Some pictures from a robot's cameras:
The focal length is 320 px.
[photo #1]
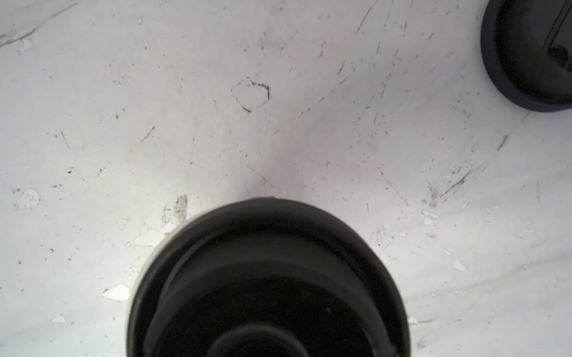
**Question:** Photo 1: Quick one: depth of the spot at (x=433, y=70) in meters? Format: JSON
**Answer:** {"estimate_m": 0.214}

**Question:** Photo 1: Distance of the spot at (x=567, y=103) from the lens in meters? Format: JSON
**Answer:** {"estimate_m": 0.213}

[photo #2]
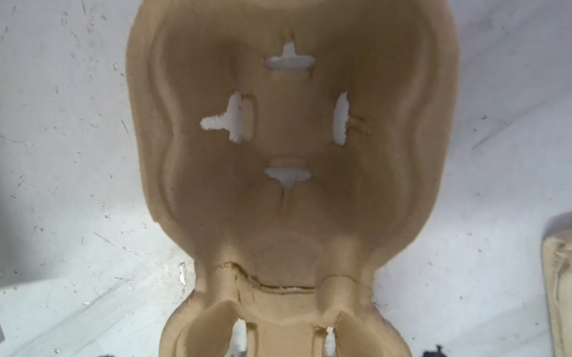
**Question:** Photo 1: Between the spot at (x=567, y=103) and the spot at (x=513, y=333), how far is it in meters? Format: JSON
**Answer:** {"estimate_m": 0.145}

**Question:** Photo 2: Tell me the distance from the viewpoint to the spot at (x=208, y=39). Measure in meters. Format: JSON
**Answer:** {"estimate_m": 0.121}

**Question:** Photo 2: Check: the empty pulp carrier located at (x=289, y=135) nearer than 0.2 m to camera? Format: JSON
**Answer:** {"estimate": true}

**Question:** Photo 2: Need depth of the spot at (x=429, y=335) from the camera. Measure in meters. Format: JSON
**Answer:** {"estimate_m": 0.169}

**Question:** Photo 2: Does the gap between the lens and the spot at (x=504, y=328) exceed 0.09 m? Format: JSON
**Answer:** {"estimate": true}

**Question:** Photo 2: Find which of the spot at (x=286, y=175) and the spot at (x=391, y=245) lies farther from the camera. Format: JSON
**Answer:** {"estimate": "spot at (x=286, y=175)"}

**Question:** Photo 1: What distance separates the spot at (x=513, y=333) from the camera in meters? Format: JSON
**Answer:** {"estimate_m": 0.227}

